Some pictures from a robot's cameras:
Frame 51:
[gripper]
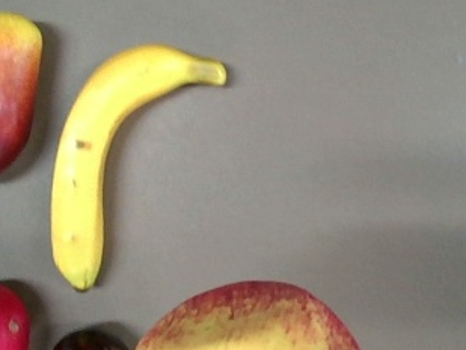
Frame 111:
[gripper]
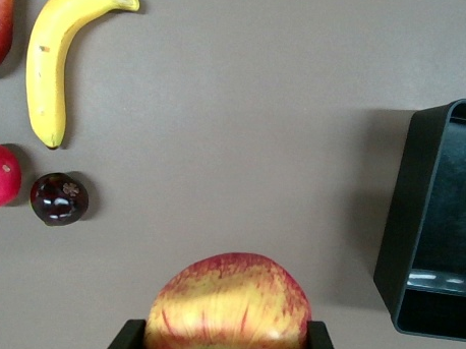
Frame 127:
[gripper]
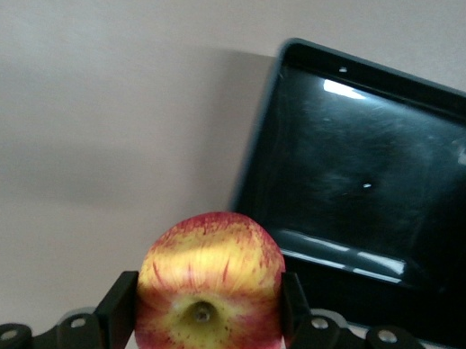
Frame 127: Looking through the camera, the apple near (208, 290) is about 13.2cm away.
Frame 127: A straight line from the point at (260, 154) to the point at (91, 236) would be 23.0cm long.
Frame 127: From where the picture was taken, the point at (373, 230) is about 42.5cm away.
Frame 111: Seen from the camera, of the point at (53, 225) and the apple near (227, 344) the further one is the point at (53, 225).
